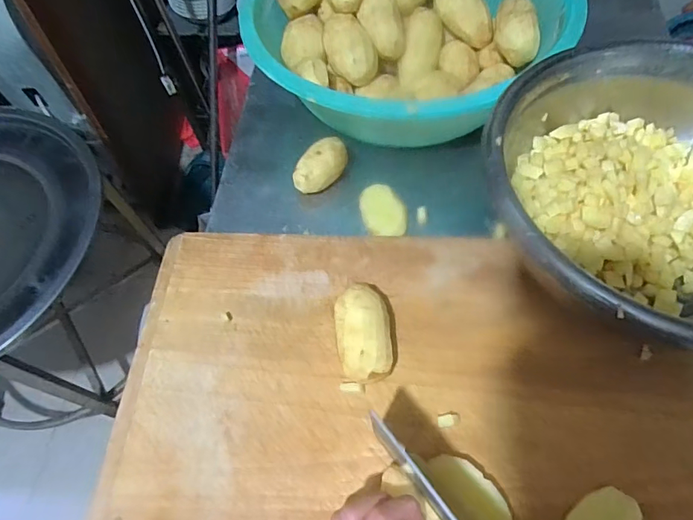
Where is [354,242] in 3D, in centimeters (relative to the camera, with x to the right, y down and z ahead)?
(0.9, -1.8, 50.5)

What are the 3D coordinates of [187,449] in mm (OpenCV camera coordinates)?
(-137, 163, 407)

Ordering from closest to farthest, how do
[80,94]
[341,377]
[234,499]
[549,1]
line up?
[234,499] < [341,377] < [549,1] < [80,94]

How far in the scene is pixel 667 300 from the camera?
43.3cm

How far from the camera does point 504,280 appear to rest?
47.1 cm

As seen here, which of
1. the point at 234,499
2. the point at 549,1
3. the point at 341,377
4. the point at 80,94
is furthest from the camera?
the point at 80,94

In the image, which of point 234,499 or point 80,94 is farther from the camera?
point 80,94

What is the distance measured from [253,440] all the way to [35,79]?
112.0 cm

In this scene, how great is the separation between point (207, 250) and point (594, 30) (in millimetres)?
721

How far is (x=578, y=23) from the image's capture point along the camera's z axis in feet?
1.65

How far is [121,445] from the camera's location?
41.4cm

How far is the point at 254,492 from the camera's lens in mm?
391

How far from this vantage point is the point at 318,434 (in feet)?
1.35

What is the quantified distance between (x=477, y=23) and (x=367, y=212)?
286mm

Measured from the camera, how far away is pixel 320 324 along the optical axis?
459 mm

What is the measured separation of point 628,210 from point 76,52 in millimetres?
1115

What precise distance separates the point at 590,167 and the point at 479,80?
7.70 inches

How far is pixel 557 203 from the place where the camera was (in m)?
0.46

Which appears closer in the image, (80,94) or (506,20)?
(506,20)

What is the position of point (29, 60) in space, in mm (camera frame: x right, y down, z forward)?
(-724, -456, 1082)

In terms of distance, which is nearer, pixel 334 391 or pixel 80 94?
pixel 334 391

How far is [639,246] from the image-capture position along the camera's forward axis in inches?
17.50

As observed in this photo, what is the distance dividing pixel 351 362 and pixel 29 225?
29.70 inches
